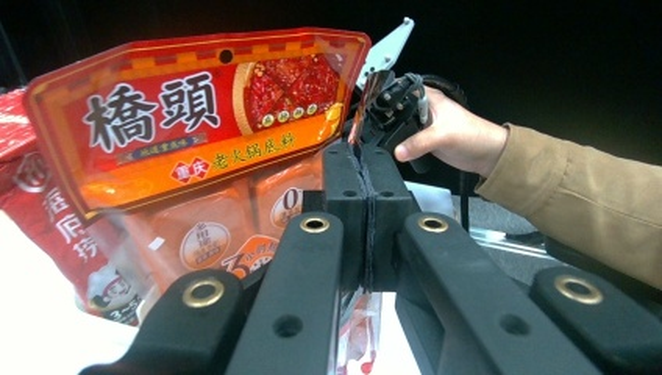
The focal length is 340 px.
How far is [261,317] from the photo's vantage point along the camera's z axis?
53 millimetres

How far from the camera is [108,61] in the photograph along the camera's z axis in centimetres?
14.9

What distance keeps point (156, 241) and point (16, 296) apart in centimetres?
22.2

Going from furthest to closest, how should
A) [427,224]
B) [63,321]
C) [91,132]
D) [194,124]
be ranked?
[63,321]
[194,124]
[91,132]
[427,224]

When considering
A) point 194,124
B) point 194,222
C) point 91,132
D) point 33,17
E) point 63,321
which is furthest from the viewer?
point 33,17

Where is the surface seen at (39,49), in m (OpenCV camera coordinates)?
(-0.920, -0.437, 1.066)

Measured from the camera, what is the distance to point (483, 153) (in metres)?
0.363

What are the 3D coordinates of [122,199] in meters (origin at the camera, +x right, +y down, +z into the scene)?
(-0.113, 0.007, 0.183)

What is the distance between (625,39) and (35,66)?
5.288 feet

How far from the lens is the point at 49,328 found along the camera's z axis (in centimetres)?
28.7

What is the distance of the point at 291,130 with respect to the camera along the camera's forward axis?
0.234 meters

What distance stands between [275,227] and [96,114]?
0.453 ft

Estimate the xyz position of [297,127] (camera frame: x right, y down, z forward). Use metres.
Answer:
(-0.022, -0.041, 0.236)

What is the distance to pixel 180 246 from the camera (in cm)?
21.1

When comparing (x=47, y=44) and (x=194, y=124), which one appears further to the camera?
(x=47, y=44)

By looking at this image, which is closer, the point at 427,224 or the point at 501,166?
the point at 427,224

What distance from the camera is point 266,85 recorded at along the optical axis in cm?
20.4

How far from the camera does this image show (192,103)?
0.604 ft

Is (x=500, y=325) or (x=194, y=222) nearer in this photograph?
(x=500, y=325)

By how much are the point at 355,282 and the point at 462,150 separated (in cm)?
30.9

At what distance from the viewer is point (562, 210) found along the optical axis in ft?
1.166

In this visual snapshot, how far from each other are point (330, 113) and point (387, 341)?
208mm

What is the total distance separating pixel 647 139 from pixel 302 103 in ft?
3.051
